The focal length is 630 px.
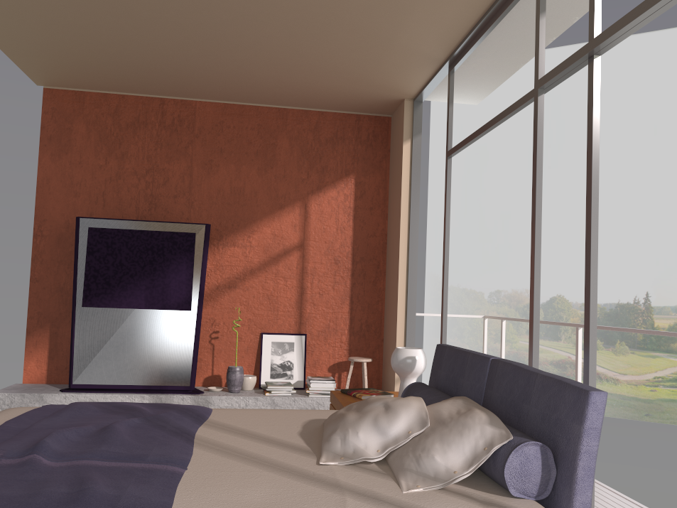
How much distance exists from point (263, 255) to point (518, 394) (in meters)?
4.27

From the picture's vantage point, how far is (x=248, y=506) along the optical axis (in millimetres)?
1870

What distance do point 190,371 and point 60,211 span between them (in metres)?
2.06

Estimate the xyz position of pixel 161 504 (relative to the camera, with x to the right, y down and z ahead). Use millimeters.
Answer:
(-519, 734, 1850)

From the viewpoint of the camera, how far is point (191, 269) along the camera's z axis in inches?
233

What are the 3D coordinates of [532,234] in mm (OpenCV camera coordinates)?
(1047, -103, 3385)

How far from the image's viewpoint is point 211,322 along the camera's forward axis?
248 inches

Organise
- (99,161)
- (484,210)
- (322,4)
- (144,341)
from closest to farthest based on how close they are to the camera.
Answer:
(322,4) < (144,341) < (99,161) < (484,210)

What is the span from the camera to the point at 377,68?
537 centimetres

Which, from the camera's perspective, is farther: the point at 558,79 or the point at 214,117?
the point at 214,117

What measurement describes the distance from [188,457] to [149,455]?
144 millimetres

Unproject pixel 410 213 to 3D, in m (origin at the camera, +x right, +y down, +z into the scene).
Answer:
(0.69, -0.39, 6.04)

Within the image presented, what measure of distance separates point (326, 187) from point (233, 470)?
180 inches

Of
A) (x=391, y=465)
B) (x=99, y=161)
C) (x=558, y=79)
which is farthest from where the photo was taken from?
(x=99, y=161)

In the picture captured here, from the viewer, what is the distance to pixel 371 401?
2.75 meters

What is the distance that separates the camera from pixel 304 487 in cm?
208

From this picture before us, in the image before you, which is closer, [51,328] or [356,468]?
[356,468]

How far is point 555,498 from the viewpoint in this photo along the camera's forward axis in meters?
2.05

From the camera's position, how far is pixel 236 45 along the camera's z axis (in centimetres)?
501

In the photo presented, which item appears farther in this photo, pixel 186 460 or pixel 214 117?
pixel 214 117

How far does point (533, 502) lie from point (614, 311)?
20.4 metres

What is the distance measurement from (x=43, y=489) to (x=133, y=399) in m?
3.93

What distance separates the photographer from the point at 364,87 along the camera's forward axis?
19.2ft
